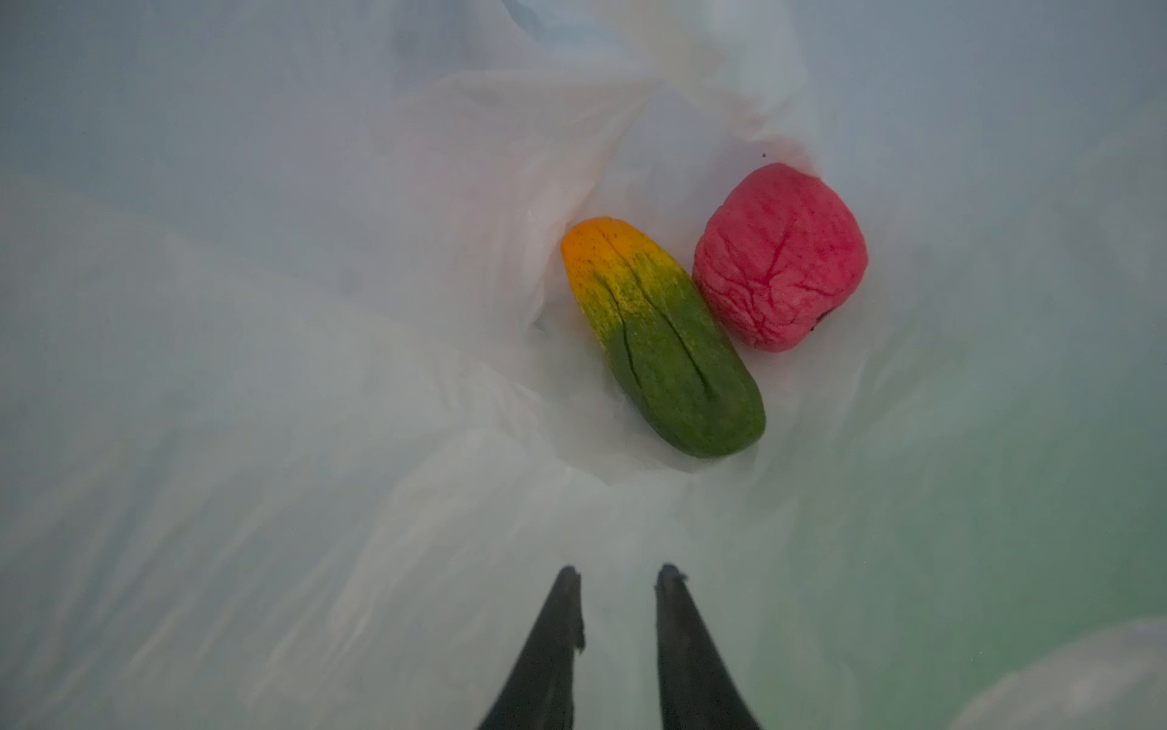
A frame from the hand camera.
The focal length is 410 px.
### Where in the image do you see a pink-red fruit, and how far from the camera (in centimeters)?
<780, 253>, 16.4 centimetres

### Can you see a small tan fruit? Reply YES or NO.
NO.

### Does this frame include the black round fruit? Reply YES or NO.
NO.

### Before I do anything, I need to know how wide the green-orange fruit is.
4.9 centimetres.

